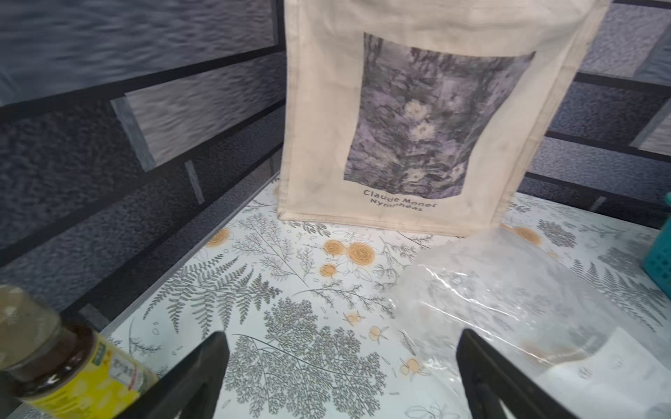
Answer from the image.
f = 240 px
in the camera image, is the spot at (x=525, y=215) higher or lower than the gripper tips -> higher
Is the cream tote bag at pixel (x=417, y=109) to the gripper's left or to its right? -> right
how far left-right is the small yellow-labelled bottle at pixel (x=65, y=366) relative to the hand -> 156 millimeters left
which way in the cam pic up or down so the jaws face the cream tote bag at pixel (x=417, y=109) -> up
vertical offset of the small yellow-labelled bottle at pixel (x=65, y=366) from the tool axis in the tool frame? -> 48 millimeters down
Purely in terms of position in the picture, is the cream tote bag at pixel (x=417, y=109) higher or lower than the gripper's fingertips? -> higher
